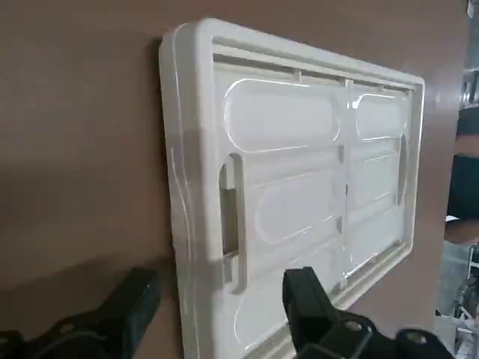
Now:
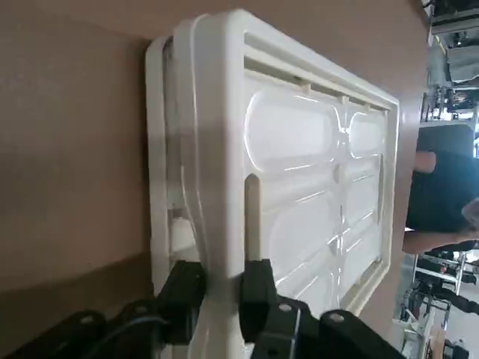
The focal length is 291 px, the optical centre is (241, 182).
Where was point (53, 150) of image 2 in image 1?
[87, 136]
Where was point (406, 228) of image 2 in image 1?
[449, 217]
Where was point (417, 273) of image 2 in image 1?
[473, 268]
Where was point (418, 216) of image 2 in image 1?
[463, 204]
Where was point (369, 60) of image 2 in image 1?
[391, 41]
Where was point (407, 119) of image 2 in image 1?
[442, 99]
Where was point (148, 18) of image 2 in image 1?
[160, 19]
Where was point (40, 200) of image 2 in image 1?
[78, 176]
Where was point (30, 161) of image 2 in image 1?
[69, 145]
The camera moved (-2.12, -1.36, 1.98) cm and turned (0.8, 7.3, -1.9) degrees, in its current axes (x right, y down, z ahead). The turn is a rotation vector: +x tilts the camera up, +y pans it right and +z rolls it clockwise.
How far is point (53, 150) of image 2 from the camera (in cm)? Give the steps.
Match in image 1: (87, 136)
Lens distortion: small
Without the rotation = (87, 136) rotated by (-0.8, -7.3, 1.9) degrees = (38, 130)
Disparity in y = 130 - 150 = -20 px
Pixels from centre = 130 - 182 = -52 px
Depth = (focal length × move down - pixels from centre × move ahead) / disparity = (291 × (-1.36) - (-52) × 1.98) / (-20) = (-395.76 - (-102.96)) / (-20) = -292.8 / (-20) = 14.6 cm
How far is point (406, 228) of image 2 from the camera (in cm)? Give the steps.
Match in image 1: (449, 217)
Lens distortion: small
Without the rotation = (449, 217) rotated by (-0.8, -7.3, 1.9) degrees = (397, 224)
Disparity in x = 397 - 406 = -9 px, too small to triangulate
Depth by eye ≈ 128.1 cm
